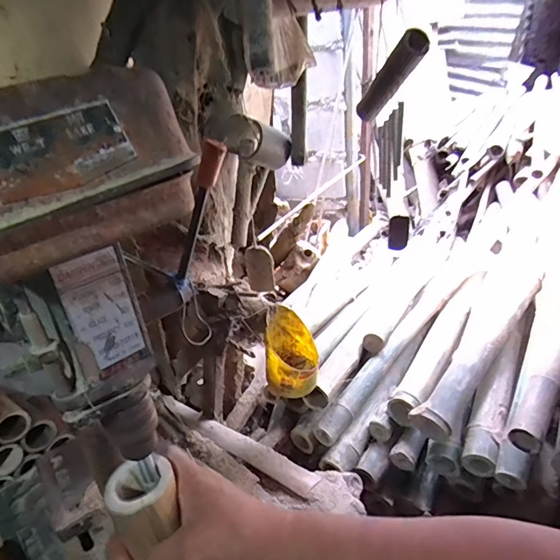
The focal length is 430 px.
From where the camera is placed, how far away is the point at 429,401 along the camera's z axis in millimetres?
776

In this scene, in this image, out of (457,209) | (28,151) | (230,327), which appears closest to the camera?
(28,151)

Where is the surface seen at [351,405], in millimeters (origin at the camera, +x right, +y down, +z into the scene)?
(145, 254, 865)

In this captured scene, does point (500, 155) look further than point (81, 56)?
Yes

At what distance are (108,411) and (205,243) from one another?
1.754 ft

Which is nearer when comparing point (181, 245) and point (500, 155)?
point (181, 245)

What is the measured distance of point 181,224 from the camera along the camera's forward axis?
0.798m

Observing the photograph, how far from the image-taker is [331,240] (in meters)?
1.684

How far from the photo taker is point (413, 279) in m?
1.482

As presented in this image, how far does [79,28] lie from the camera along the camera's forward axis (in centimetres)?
73.7

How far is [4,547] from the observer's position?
0.653 meters

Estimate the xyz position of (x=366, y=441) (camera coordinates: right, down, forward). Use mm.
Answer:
(168, 314, 831)

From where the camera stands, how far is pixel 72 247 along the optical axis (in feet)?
0.742

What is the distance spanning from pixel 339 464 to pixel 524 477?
0.303 metres

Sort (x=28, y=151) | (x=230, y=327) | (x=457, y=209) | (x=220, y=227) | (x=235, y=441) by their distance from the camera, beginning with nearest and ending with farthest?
(x=28, y=151) → (x=230, y=327) → (x=235, y=441) → (x=220, y=227) → (x=457, y=209)

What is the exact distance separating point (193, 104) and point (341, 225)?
105.9 centimetres

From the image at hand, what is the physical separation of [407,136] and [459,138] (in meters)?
0.345

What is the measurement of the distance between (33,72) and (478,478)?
103.0 centimetres

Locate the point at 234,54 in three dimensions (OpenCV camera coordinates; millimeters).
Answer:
(-72, -355, 674)

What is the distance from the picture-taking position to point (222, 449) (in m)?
0.766

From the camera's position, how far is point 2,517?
715 millimetres

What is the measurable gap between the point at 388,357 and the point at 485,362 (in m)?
0.200

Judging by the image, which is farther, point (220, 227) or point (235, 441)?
point (220, 227)
